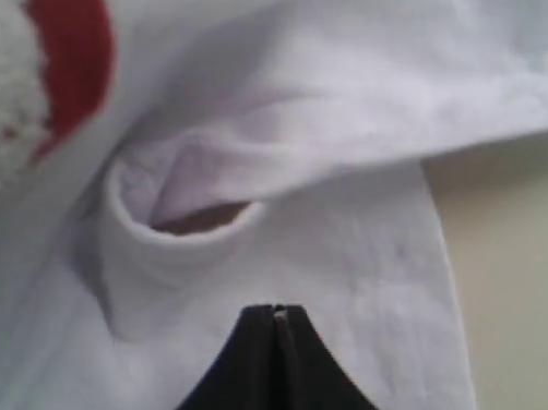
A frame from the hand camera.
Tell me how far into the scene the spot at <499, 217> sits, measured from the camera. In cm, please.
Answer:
14.6 centimetres
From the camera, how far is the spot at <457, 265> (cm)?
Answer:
15.1 centimetres
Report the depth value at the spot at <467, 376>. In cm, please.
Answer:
15.5 centimetres
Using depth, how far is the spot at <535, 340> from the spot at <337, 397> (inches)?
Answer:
3.8 inches
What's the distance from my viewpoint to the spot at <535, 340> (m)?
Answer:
0.152 metres
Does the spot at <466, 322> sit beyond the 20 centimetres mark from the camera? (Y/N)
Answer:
N
